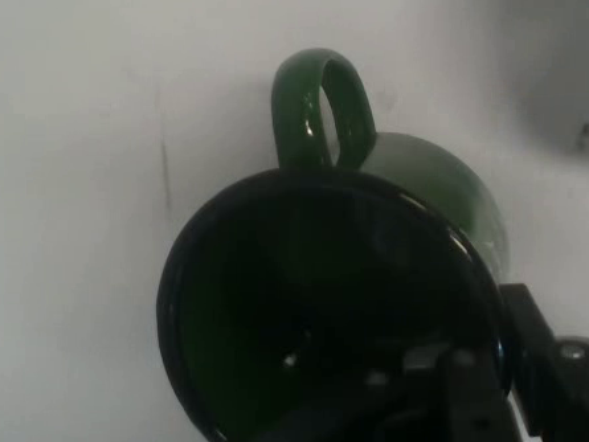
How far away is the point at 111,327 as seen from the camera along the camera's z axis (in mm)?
313

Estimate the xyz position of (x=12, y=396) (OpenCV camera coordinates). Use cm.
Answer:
(-11.1, 6.9, 32.9)

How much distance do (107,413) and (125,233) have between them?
0.07 metres

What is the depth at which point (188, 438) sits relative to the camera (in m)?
0.31

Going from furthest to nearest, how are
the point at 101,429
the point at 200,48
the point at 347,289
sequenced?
the point at 101,429 → the point at 200,48 → the point at 347,289

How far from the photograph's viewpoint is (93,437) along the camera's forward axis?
1.060 ft

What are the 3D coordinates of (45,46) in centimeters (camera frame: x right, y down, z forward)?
(-9.1, -6.4, 30.2)

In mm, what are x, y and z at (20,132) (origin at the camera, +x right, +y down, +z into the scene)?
(-103, -33, 310)

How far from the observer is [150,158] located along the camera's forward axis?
11.75 inches

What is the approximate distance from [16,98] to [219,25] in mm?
83

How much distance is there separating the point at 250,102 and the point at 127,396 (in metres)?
0.12

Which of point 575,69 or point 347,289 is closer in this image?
point 347,289

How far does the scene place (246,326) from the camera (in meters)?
0.21

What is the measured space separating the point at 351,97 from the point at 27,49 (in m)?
0.15

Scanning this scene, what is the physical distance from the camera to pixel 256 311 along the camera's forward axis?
21.7 centimetres

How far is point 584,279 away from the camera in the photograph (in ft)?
0.88

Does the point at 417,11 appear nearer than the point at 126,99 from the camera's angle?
Yes

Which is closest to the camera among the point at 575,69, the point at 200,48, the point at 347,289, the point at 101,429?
the point at 347,289

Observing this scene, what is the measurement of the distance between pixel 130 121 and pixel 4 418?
13.2cm

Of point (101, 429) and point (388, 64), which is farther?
point (101, 429)

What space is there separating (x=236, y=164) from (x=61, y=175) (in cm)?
6.8

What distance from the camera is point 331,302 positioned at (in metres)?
0.22

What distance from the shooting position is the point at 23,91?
0.31m
